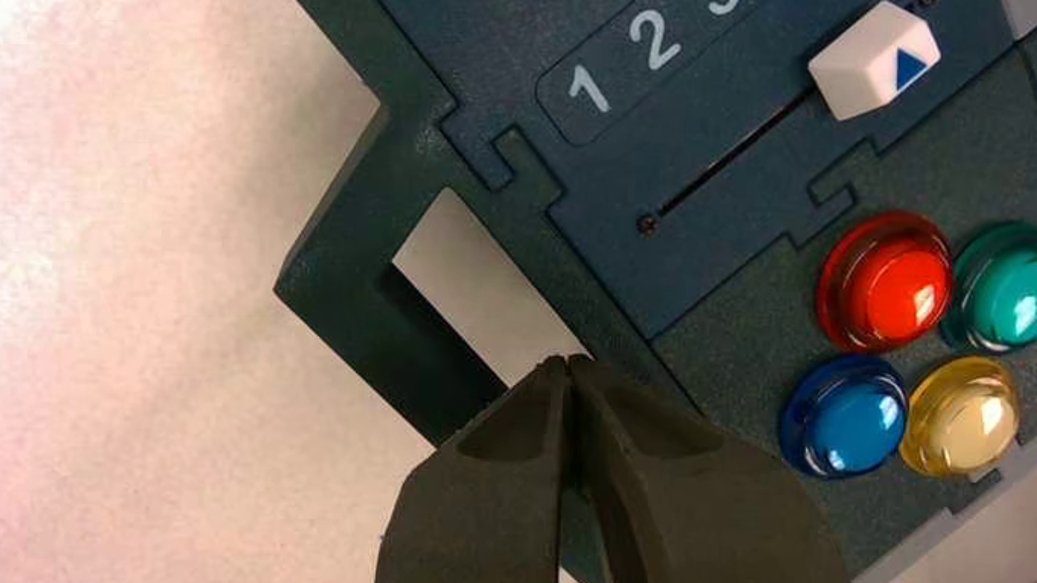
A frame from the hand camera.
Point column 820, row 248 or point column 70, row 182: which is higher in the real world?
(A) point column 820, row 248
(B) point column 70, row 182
A
